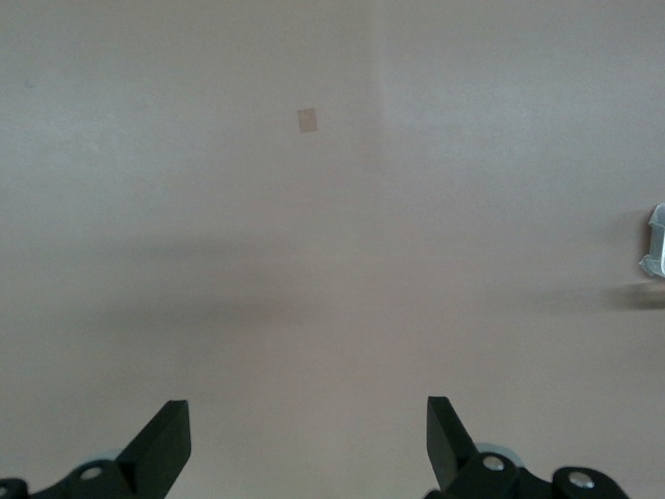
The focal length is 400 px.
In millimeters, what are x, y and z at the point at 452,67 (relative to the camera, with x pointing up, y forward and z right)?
(246, 526, 154)

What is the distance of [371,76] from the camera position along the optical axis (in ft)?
1.735

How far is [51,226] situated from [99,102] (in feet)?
0.616

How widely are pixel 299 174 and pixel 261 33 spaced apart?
186mm

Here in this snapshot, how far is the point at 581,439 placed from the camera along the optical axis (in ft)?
2.054

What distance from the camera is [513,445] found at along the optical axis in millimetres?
629

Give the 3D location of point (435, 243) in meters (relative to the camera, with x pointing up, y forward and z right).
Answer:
(0.015, 0.570, 0.142)

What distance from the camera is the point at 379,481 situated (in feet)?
2.106

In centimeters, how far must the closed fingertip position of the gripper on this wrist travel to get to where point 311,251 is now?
41.4

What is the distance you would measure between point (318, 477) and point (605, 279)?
53.2 centimetres

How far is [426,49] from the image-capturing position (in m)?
0.522

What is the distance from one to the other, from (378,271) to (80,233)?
1.406ft

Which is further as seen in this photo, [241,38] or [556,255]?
[556,255]

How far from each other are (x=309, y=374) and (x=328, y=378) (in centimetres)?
3.1

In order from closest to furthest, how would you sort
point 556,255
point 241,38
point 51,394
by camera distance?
point 241,38
point 556,255
point 51,394

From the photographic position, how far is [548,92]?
20.91 inches

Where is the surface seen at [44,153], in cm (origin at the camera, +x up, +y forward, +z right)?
(13.8, 54.8, -40.1)

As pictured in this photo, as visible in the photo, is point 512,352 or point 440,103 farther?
point 512,352

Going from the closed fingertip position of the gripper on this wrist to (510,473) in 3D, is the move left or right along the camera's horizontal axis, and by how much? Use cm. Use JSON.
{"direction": "right", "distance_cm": 5.4}

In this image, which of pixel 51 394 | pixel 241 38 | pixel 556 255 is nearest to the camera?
pixel 241 38

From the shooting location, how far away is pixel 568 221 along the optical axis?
563mm

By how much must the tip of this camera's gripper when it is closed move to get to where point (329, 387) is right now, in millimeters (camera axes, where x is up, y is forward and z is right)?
(-140, 447, 1)

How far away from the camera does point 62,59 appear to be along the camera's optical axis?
526mm

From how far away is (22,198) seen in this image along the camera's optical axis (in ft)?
1.837

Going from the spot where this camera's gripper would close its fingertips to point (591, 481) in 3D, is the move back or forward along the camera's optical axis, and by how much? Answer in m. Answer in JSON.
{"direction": "back", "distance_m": 0.072}

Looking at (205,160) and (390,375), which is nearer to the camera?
(205,160)

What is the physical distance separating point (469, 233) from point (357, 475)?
419 millimetres
